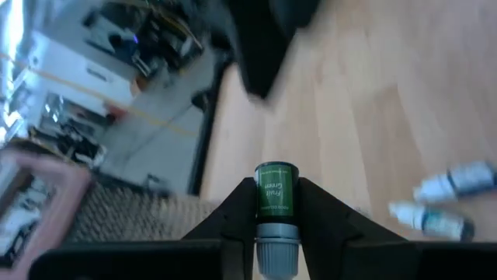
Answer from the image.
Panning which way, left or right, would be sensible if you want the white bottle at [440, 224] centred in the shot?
right
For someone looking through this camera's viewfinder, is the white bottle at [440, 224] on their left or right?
right
